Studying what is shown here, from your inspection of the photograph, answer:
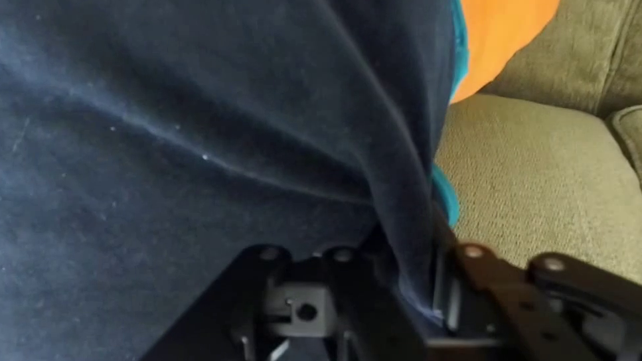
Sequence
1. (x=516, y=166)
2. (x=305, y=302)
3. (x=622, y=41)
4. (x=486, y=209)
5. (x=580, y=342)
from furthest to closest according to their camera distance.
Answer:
(x=622, y=41) → (x=516, y=166) → (x=486, y=209) → (x=305, y=302) → (x=580, y=342)

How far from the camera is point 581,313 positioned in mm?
112

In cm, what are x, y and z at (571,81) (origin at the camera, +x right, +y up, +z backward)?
(33.6, 13.2, -65.2)

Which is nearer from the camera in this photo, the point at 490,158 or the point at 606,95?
the point at 490,158

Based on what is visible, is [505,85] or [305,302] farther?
[505,85]

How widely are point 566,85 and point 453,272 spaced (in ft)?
2.04

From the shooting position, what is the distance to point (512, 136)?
21.04 inches

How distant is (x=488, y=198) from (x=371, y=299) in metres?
0.39

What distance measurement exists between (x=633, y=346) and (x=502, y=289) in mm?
29

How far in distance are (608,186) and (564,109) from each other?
17.3 cm

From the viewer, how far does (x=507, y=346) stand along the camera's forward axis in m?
0.09

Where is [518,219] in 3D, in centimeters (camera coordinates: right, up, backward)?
(18.1, -3.6, -44.9)

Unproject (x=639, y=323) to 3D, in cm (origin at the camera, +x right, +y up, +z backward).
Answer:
(6.6, -3.0, -10.2)

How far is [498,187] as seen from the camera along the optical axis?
0.47 metres

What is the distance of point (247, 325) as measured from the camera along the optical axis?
3.90 inches

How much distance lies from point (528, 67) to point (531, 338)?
627 millimetres

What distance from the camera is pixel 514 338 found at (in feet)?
0.30

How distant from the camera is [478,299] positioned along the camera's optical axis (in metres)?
0.11

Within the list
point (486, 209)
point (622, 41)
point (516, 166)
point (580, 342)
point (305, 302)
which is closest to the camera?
point (580, 342)

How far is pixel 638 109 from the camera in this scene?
624mm

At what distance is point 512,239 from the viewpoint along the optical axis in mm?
435

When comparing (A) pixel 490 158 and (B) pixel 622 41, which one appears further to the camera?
(B) pixel 622 41
